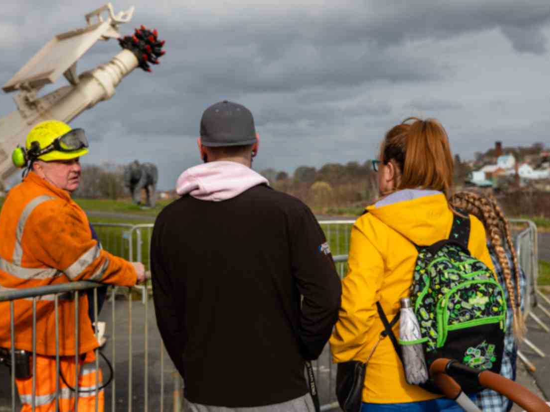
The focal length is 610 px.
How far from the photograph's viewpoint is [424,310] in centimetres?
235

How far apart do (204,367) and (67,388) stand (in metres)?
1.57

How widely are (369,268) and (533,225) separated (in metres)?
6.62

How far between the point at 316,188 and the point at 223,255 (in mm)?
26469

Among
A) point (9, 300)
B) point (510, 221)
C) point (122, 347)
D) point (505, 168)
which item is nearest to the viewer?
point (9, 300)

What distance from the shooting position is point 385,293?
2.46 m

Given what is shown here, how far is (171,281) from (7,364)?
157 centimetres

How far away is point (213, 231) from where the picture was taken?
219 centimetres

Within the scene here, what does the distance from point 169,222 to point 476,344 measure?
1.25 m

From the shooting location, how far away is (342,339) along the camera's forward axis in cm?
244

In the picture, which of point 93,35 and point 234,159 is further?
point 93,35

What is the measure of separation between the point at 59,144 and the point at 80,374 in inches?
52.1

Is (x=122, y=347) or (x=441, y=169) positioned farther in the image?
(x=122, y=347)

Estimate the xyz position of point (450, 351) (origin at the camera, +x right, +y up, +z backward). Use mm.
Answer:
(669, -555, -2314)

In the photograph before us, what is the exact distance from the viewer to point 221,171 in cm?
221

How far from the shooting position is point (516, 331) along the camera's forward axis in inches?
121

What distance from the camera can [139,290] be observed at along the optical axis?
31.0 ft

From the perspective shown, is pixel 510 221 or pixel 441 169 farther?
pixel 510 221

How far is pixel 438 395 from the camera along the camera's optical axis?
8.11 feet

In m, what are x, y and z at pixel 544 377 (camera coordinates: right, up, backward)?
(2.54, -1.62, -5.72)

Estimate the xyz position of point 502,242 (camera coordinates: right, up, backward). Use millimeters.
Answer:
(1222, -197, -3269)

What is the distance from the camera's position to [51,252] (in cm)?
317

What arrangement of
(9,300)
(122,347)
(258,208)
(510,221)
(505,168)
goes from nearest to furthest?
1. (258,208)
2. (9,300)
3. (122,347)
4. (510,221)
5. (505,168)
